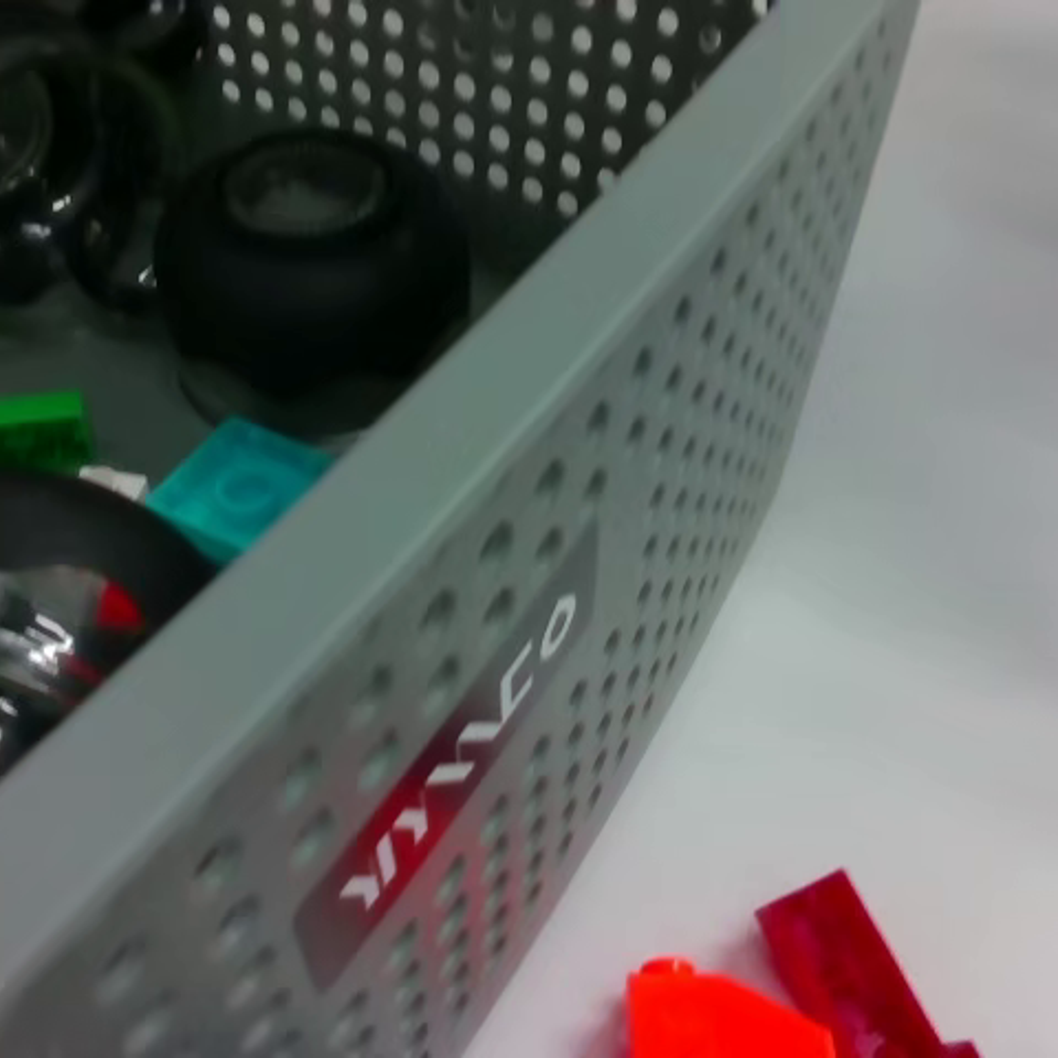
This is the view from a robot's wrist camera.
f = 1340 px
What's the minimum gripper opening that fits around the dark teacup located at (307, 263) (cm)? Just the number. 7.1
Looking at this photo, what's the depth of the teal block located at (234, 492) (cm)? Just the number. 29.4
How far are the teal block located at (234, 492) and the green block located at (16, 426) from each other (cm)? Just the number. 5.4
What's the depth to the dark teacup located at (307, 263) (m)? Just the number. 0.291
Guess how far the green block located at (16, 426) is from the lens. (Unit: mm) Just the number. 306
